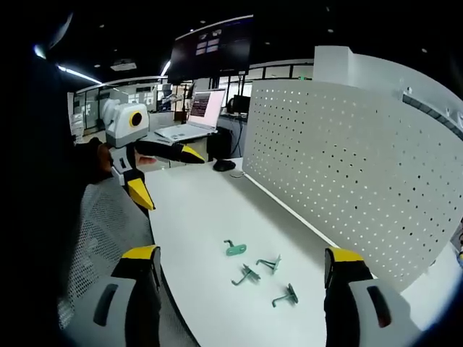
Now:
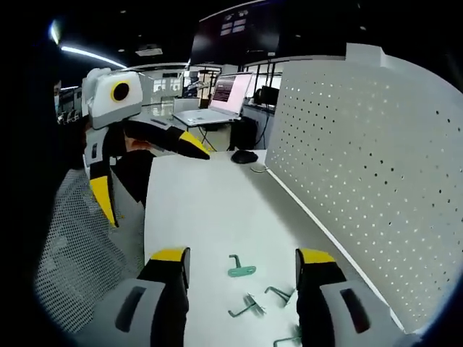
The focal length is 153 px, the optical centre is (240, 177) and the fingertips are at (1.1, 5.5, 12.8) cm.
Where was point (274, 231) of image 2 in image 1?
[258, 221]
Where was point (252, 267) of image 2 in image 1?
[243, 245]
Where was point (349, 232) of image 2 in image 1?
[324, 219]
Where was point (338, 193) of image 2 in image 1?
[310, 189]
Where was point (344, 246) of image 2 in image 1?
[320, 230]
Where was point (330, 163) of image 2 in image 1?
[301, 166]
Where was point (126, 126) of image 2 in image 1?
[136, 145]
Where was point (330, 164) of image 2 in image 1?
[301, 167]
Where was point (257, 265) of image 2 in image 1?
[247, 243]
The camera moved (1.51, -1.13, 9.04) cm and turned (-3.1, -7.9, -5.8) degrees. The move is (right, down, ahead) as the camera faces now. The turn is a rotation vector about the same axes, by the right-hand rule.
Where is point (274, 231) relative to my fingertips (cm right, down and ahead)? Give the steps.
In image 1: (258, 221)
Lens distortion: too large to triangulate
Estimated depth ≈ 30.0 cm
Right of the camera ≈ 7.2 cm
Down from the camera ≈ 11.4 cm
Offset = (right, down, depth) - fingertips = (7.2, 11.4, 30.0) - (1.1, 5.5, 12.8) = (6.1, 5.9, 17.2) cm
Between the fingers? no
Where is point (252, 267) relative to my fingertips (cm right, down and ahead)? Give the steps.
In image 1: (243, 245)
Lens distortion: too large to triangulate
Estimated depth ≈ 20.6 cm
Right of the camera ≈ 1.8 cm
Down from the camera ≈ 13.9 cm
Offset = (right, down, depth) - fingertips = (1.8, 13.9, 20.6) - (1.1, 5.5, 12.8) = (0.7, 8.4, 7.8) cm
Between the fingers? no
